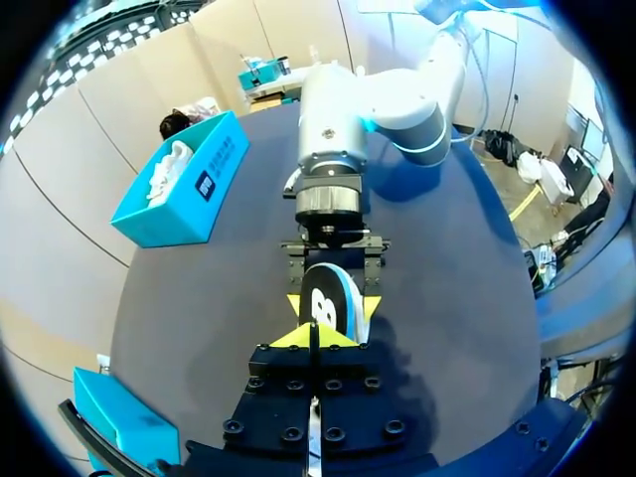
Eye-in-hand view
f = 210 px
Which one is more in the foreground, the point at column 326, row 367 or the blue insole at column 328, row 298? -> the point at column 326, row 367
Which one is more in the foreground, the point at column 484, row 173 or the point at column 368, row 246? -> the point at column 368, row 246
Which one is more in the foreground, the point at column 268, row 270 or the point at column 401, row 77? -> the point at column 401, row 77
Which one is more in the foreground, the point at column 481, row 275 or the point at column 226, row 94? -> the point at column 481, row 275
